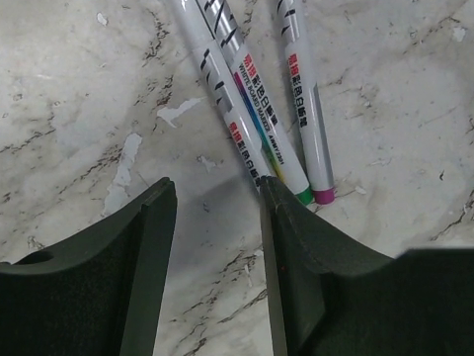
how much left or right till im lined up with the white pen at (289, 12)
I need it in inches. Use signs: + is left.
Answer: -1.1
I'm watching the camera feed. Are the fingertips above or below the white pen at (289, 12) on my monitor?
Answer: below
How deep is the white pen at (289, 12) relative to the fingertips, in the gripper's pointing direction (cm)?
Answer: 5.2
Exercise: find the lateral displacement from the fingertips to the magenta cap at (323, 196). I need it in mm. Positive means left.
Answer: -45
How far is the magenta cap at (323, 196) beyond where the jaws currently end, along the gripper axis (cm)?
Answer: 0.6
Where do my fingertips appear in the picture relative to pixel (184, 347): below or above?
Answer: above
